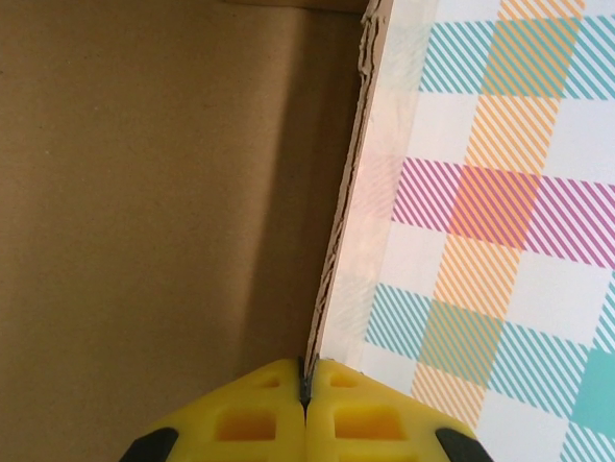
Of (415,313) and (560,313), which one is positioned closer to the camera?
(560,313)

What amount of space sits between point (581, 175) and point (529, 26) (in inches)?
7.20

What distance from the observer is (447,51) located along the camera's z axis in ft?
1.71

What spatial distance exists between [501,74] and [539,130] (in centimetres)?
8.2

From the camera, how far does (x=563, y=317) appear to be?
463mm

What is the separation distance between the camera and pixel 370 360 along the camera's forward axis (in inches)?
22.87

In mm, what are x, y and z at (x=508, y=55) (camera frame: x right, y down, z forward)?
(238, -208, 487)

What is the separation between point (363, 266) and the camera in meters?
0.52

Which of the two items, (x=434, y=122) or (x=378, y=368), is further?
(x=378, y=368)

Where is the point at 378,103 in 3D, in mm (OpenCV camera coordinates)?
(79, -140, 453)

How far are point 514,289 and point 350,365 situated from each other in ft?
0.75

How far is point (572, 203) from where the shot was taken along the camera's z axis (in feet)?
1.50

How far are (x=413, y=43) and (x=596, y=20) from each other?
0.19 metres

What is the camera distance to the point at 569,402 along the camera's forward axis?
461 mm

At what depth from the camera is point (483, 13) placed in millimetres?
500

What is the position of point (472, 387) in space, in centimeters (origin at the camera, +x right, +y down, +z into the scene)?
(20.6, 19.5, 51.3)

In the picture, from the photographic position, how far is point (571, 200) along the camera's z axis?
0.46m

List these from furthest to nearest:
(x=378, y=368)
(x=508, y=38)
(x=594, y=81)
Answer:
(x=378, y=368)
(x=508, y=38)
(x=594, y=81)

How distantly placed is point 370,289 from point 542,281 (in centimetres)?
20.4

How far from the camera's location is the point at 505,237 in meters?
0.49

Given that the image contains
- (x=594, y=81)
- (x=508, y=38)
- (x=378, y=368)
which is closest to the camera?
(x=594, y=81)

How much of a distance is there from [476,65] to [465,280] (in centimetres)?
26.6
